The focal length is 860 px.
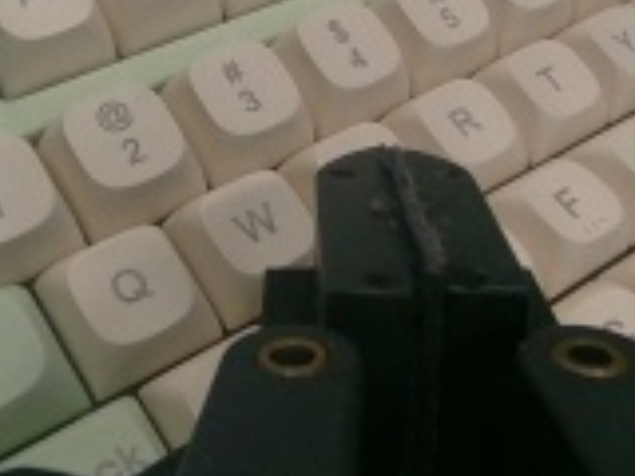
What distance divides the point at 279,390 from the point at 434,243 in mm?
22

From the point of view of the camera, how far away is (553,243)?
121mm

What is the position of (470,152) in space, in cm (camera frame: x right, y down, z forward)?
(2.2, -1.3, 12.7)

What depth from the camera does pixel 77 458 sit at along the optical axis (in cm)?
9.4

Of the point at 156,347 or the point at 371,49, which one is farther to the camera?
the point at 371,49

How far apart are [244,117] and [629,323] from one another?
5.9 centimetres

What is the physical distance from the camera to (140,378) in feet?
0.34

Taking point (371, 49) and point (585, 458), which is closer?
point (585, 458)

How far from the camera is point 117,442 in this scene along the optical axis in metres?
0.10

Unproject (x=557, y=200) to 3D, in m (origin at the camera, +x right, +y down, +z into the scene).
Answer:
(0.035, -0.006, 0.125)

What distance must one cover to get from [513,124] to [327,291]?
0.07 meters

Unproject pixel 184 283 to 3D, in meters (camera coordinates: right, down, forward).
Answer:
(-0.016, 0.006, 0.107)

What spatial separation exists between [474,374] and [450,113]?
6.1 centimetres

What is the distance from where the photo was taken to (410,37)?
0.13 meters

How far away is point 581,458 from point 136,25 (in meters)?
0.09

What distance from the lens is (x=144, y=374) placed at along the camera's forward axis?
0.343 feet

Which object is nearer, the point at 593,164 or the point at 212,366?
the point at 212,366

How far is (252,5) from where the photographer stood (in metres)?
0.14

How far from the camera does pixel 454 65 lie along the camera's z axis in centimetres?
13.6

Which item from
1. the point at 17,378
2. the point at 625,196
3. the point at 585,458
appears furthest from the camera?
the point at 625,196

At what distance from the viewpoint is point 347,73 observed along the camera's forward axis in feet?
0.42

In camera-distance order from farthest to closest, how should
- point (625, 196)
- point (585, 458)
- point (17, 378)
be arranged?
1. point (625, 196)
2. point (17, 378)
3. point (585, 458)

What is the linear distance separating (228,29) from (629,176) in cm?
6.5
